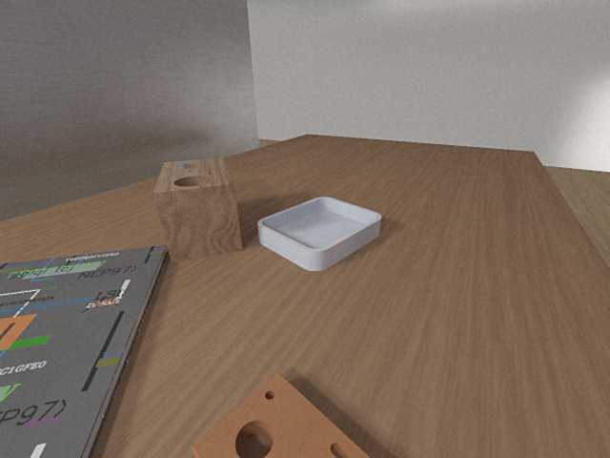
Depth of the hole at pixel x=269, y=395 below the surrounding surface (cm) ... 0.4 cm
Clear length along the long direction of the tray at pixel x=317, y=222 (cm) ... 11.3 cm
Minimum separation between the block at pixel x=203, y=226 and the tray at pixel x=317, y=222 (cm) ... 2.1 cm
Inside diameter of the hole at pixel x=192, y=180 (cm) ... 3.6 cm
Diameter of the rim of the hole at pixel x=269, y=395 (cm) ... 0.5 cm
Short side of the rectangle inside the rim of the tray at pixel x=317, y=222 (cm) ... 9.1 cm
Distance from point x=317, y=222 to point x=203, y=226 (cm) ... 14.1 cm
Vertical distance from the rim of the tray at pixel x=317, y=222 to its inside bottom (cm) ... 1.8 cm
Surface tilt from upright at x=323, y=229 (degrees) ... 90 degrees
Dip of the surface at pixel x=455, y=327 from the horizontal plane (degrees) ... 0 degrees
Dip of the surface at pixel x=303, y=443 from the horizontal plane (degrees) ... 0 degrees
